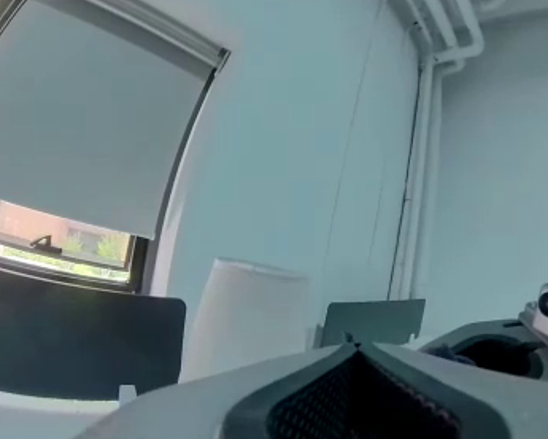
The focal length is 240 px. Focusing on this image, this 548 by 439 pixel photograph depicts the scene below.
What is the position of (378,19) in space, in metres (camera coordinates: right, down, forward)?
(0.476, -1.123, 1.024)

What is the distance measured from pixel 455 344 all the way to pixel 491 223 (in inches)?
51.43

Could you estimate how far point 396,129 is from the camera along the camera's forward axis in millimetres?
1123

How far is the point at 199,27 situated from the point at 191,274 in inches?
29.74

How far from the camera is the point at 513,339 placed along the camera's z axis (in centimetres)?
9.2

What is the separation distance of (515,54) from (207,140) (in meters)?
2.01

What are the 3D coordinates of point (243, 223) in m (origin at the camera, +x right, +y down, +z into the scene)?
(-0.086, 0.011, 0.716)

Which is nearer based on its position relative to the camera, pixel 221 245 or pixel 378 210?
pixel 221 245

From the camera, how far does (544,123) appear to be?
29.07 inches

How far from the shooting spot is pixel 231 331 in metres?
0.25

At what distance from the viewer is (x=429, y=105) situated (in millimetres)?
1200

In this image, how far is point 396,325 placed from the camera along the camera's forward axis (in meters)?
0.92

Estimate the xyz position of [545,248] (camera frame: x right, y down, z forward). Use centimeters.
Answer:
(129.0, 14.2, 66.5)

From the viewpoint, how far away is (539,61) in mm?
765

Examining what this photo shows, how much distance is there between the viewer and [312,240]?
2.782 ft

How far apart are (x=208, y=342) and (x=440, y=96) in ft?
6.16

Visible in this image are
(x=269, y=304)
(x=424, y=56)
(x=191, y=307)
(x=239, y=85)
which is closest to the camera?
(x=269, y=304)

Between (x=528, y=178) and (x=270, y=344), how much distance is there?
1.48m

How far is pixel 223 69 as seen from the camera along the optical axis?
75.5 cm

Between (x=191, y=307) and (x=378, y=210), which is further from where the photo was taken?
(x=378, y=210)

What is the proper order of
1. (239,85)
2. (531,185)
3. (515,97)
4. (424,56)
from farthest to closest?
(424,56) > (515,97) > (531,185) > (239,85)

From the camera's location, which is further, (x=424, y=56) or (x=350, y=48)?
(x=424, y=56)

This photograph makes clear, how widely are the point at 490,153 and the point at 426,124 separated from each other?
1.423ft
